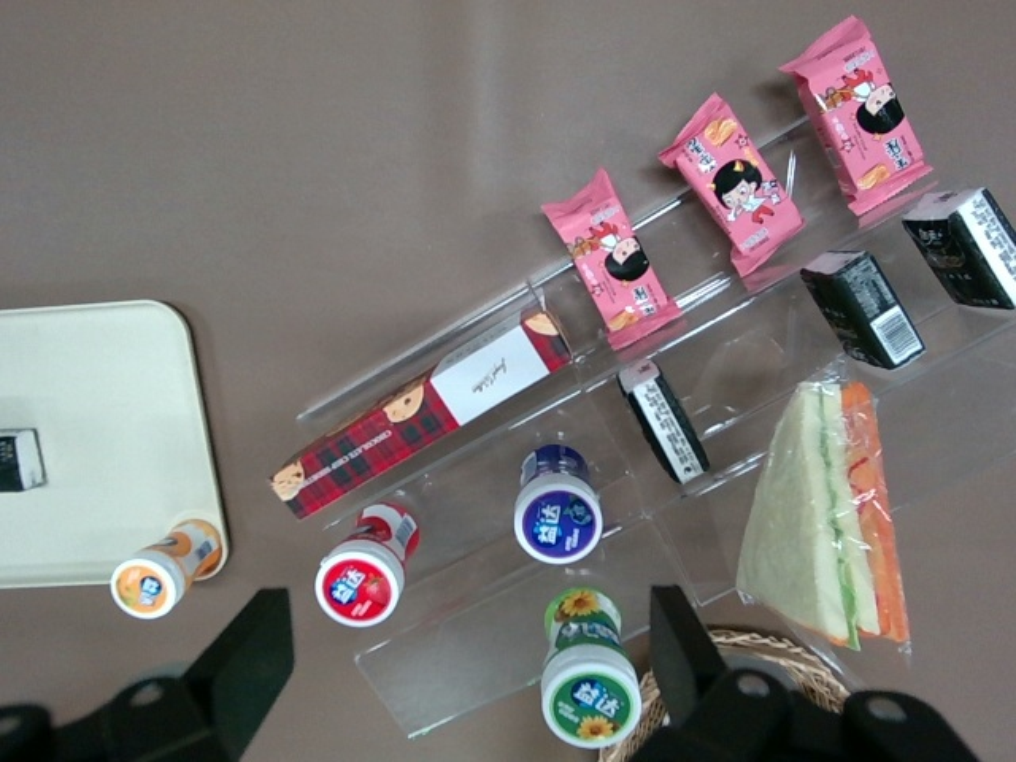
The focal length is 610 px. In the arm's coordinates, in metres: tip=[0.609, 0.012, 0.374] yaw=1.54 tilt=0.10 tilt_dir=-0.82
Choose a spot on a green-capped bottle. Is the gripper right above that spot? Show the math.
Green-capped bottle: pixel (591, 691)
Where the gripper would land: (530, 381)
Error right in the picture ≈ 0.037 m
Error up in the picture ≈ -0.150 m
Picture right, in the arm's axes = (cos(yaw), sin(yaw)) = (cos(1.54), sin(1.54)) = (0.031, 1.000)
Picture up, in the arm's axes = (-sin(yaw), cos(yaw)) = (-1.000, 0.031)
Move = error right × picture right + error up × picture up = 0.037 × (0.031, 1.000) + (-0.150) × (-1.000, 0.031) = (0.151, 0.032) m
Goal = tip + move = (0.609, 0.012) + (0.151, 0.032) = (0.760, 0.044) m
Length of the move = √(0.151² + 0.032²) = 0.154 m
Lined up (within 0.02 m)? 0.154 ≥ 0.02, so no
